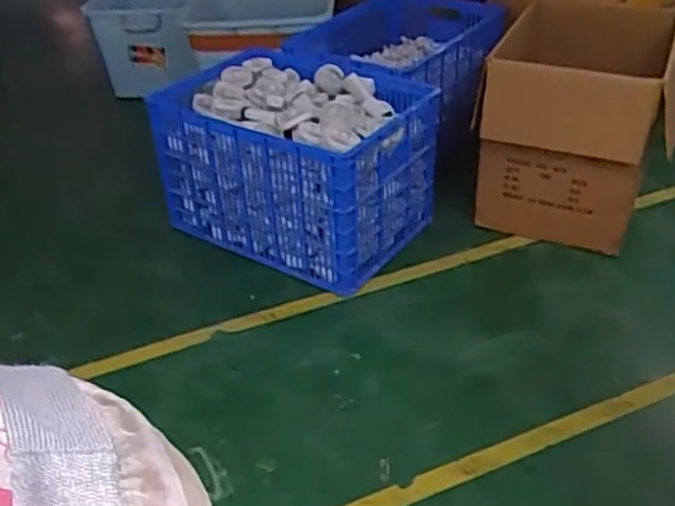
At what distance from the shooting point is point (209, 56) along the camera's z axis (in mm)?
2340

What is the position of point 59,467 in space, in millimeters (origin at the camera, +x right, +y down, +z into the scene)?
(-72, 55, 186)

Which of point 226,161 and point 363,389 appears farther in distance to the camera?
point 226,161

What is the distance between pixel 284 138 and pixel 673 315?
0.989 m

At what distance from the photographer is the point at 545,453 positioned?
138.4cm

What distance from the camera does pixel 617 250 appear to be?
6.254ft

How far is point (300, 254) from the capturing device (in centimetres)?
181.5

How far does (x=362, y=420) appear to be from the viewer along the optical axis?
4.906 ft

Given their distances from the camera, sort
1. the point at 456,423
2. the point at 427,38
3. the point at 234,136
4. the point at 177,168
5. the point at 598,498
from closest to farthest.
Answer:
1. the point at 598,498
2. the point at 456,423
3. the point at 234,136
4. the point at 177,168
5. the point at 427,38

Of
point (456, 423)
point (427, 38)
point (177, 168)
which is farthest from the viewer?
point (427, 38)

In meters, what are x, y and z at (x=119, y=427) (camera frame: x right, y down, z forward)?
(-0.060, 0.048, 0.199)

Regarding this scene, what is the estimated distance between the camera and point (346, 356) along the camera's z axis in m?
1.613

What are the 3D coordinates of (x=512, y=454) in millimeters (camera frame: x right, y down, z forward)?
(335, 386, 1381)

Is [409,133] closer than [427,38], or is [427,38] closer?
[409,133]

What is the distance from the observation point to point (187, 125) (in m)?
1.809

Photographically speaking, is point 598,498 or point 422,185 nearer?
point 598,498

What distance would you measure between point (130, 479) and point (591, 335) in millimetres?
1599

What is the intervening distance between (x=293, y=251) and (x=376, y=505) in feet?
2.399

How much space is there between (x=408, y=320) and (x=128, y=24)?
1.645 m

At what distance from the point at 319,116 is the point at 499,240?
2.068 ft

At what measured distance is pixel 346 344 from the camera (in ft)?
5.391

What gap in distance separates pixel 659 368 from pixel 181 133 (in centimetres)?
126.5

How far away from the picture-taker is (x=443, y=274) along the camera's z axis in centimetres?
187.3
